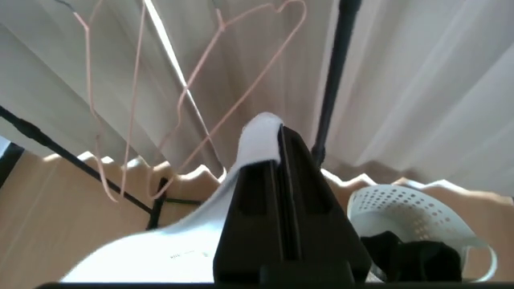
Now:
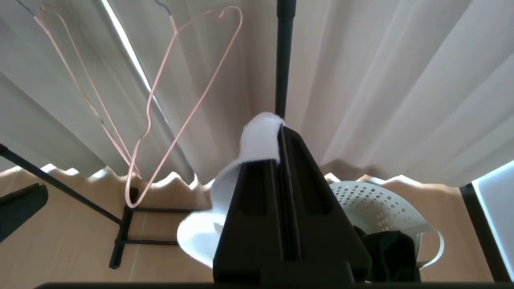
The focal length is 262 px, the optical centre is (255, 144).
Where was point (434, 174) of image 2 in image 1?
[483, 181]
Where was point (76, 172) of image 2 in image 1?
[111, 160]
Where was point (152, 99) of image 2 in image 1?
[186, 95]
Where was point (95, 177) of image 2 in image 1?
[128, 166]
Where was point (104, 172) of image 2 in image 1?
[136, 161]
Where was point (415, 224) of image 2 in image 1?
[461, 236]
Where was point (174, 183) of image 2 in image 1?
[203, 176]
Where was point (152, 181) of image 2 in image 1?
[180, 172]
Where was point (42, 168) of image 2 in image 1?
[80, 155]
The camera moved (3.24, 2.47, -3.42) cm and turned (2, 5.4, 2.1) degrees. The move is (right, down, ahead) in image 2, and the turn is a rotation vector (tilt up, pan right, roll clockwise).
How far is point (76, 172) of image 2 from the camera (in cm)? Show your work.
Same point in image 1: (111, 160)
Lens distortion: small
With the camera's turn undone = (111, 160) rotated by (-2, -5.4, -2.1) degrees = (77, 177)
Disparity in y = 177 - 172 = 5 px, too small to triangulate
Depth: about 153.9 cm
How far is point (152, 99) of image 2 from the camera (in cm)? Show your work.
Same point in image 1: (186, 95)
Lens distortion: small
With the camera's turn undone = (186, 95) rotated by (-2, -5.4, -2.1) degrees = (158, 106)
Disparity in y = 106 - 99 = 7 px, too small to triangulate
Depth: about 87.1 cm
